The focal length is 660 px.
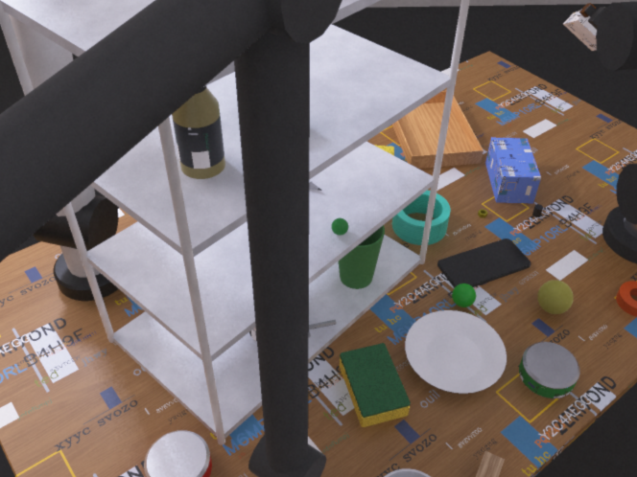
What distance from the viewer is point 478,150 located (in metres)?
1.37

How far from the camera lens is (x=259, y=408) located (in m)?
0.97

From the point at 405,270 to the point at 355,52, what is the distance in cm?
39.2

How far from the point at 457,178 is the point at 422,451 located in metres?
0.62

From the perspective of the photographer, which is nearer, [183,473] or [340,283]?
[183,473]

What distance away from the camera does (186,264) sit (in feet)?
2.21

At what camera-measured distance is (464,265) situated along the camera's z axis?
116.5 centimetres

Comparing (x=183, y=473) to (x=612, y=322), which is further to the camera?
(x=612, y=322)

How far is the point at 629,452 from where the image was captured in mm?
1656

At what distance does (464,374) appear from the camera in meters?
1.01

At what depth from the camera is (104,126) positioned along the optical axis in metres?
0.30

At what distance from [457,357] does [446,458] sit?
170 mm

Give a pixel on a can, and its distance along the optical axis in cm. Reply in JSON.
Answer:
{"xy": [549, 370], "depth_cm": 97.6}

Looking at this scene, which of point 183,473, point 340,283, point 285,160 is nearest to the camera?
point 285,160

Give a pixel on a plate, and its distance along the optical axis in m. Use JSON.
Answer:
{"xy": [456, 352], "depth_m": 1.037}

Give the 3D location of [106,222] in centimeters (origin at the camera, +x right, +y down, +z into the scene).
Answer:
(-33.7, -2.5, 105.5)

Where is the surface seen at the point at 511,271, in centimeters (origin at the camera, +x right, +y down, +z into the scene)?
(34.2, 5.9, 115.7)

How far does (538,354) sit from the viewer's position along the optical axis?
1.00 m

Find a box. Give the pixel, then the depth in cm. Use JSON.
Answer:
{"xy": [512, 170], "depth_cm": 126.6}

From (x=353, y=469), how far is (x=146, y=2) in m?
0.64
